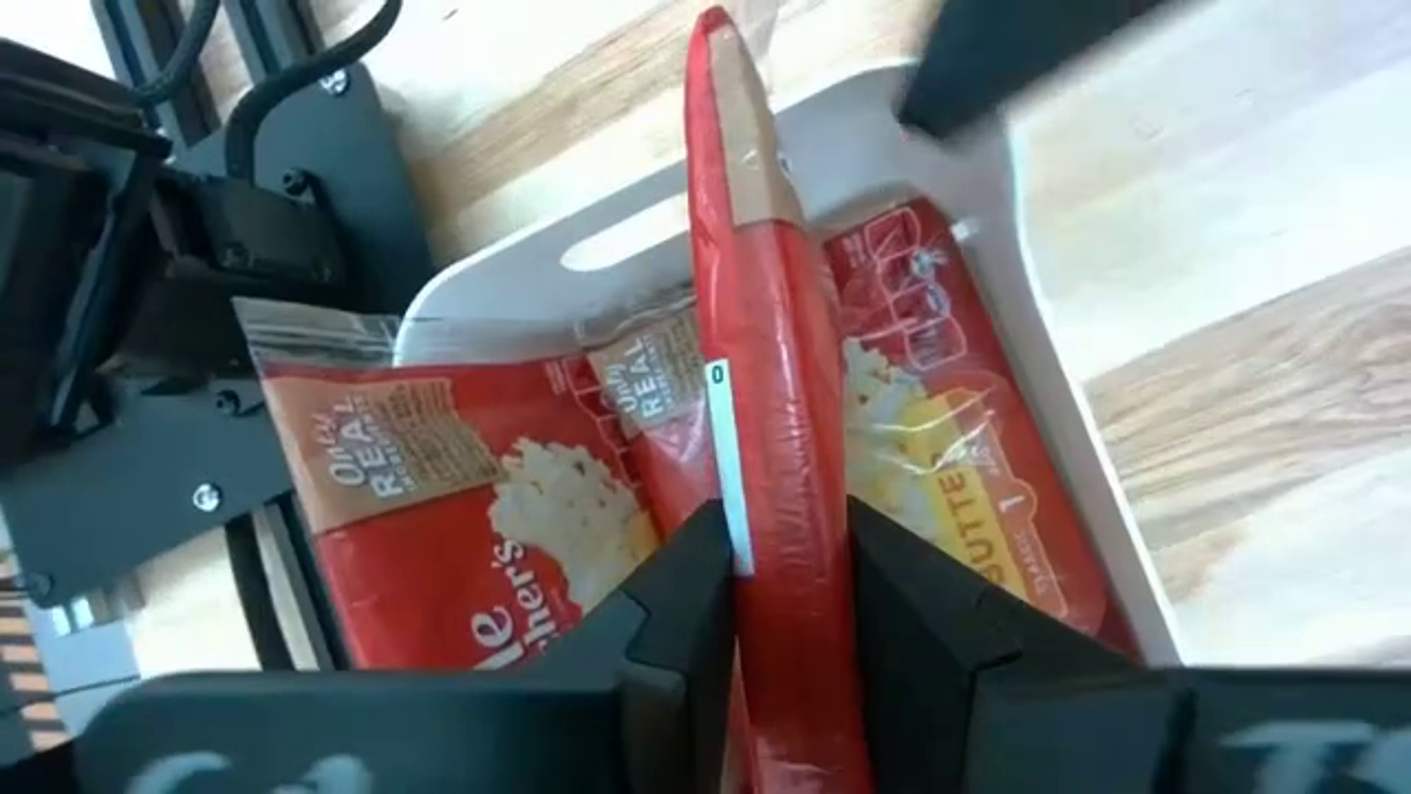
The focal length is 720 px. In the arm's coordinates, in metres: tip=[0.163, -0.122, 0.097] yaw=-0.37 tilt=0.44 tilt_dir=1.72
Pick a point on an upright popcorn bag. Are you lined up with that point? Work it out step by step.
Upright popcorn bag: pixel (759, 420)
Going straight down, the gripper lands at: (777, 527)
Offset right in the picture ≈ 0.001 m
Offset up in the picture ≈ 0.017 m
Picture right, in the arm's axes = (cos(yaw), sin(yaw)) = (cos(-0.37), sin(-0.37)) = (0.932, -0.362)
Picture up, in the arm's axes = (-sin(yaw), cos(yaw)) = (0.362, 0.932)
Move = offset right · picture right + offset up · picture up = 0.001 · (0.932, -0.362) + 0.017 · (0.362, 0.932) = (0.007, 0.015) m
Target = tip + move = (0.163, -0.122) + (0.007, 0.015) = (0.170, -0.107) m
Distance to move = √(0.007² + 0.015²) = 0.017 m
Lined up (within 0.02 m)? 0.017 < 0.02, so yes
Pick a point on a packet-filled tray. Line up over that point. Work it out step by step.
Packet-filled tray: pixel (944, 340)
Going straight down, the gripper lands at: (777, 527)
Offset right in the picture ≈ 0.031 m
Offset up in the picture ≈ 0.038 m
Picture right, in the arm's axes = (cos(yaw), sin(yaw)) = (cos(-0.37), sin(-0.37)) = (0.932, -0.362)
Picture up, in the arm's axes = (-sin(yaw), cos(yaw)) = (0.362, 0.932)
Move = offset right · picture right + offset up · picture up = 0.031 · (0.932, -0.362) + 0.038 · (0.362, 0.932) = (0.043, 0.024) m
Target = tip + move = (0.163, -0.122) + (0.043, 0.024) = (0.206, -0.098) m
Distance to move = √(0.043² + 0.024²) = 0.049 m
Already lined up (within 0.02 m)? 0.049 ≥ 0.02, so no
